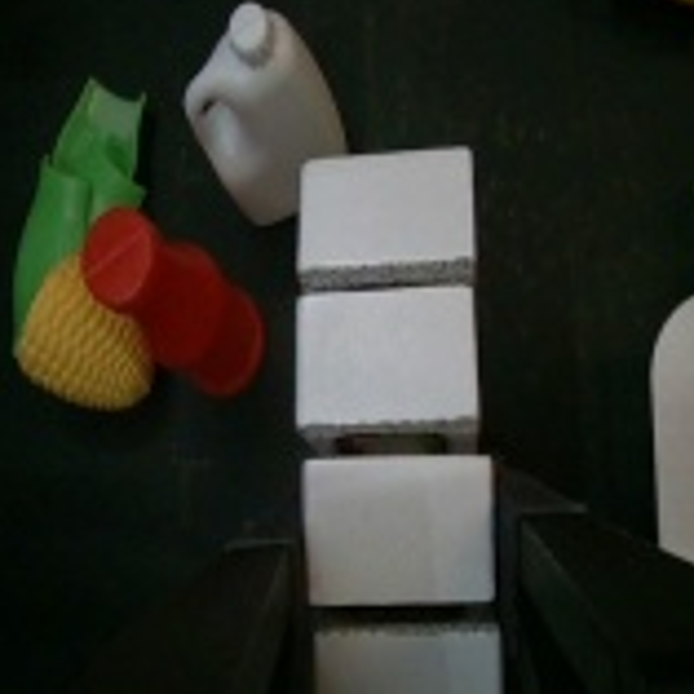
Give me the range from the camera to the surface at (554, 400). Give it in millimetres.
219
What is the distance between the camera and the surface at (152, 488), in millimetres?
244
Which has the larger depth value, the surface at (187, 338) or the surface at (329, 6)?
surface at (329, 6)
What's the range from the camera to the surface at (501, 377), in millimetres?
224
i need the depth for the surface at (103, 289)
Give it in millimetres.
176
